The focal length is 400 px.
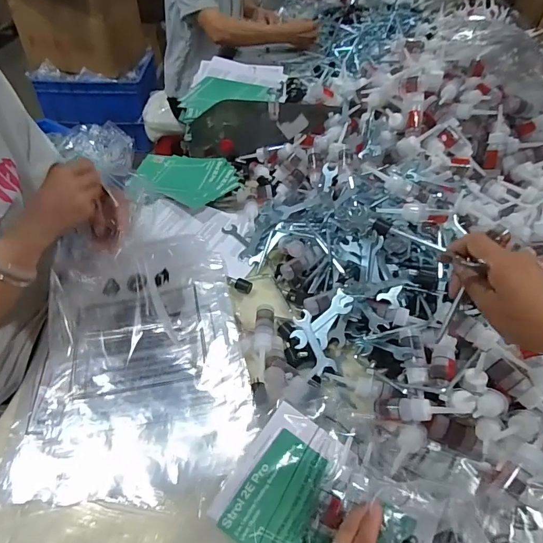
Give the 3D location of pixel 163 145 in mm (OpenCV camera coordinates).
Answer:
(-474, -536, 1725)

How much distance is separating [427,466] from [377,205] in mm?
369

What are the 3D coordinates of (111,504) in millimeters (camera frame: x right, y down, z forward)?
(-180, 262, 414)

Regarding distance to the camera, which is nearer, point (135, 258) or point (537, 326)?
point (537, 326)

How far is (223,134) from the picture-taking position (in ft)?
2.873

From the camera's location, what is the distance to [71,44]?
210.4cm

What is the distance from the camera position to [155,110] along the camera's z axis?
1.622 meters

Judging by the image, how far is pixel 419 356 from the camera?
50.8 centimetres

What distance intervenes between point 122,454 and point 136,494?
0.049 m

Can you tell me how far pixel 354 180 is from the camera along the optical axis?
69.4cm

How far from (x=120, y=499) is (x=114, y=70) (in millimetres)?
2303

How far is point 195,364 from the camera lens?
53.1 centimetres

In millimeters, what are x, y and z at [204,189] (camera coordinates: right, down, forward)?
(-134, -154, 773)

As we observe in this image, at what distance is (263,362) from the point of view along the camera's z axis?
20.36 inches

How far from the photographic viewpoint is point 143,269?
2.047ft

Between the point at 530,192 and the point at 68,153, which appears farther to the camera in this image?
the point at 68,153

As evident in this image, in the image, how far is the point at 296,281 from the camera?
62.4cm

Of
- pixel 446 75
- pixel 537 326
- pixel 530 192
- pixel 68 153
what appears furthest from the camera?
pixel 68 153

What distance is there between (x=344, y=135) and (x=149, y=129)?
1.139 meters

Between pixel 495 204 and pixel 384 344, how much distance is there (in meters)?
0.330

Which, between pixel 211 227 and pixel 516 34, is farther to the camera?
pixel 516 34

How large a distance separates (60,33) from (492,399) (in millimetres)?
2537

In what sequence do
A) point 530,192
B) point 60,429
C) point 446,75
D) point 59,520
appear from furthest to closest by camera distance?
1. point 446,75
2. point 530,192
3. point 60,429
4. point 59,520
